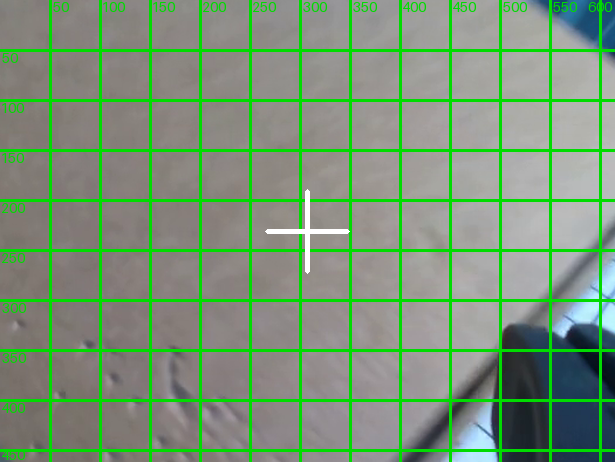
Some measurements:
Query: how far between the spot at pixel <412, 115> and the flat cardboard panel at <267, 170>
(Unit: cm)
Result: 7.1 cm
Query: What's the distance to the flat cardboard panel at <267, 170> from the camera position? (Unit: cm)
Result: 25.4 cm
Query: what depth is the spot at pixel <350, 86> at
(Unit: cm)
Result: 29.2 cm
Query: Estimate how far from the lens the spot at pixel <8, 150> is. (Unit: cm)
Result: 23.5 cm
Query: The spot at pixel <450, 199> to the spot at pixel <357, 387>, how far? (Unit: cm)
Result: 8.8 cm
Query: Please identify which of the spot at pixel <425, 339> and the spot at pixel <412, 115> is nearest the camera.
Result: the spot at pixel <425, 339>
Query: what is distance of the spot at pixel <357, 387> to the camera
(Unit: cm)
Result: 21.1 cm
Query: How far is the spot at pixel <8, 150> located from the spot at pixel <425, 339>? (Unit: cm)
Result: 14.9 cm
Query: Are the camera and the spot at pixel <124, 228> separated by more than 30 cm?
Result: nope
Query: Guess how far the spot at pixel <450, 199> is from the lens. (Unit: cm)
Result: 26.6 cm
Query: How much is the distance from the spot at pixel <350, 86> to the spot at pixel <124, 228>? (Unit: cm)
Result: 11.6 cm
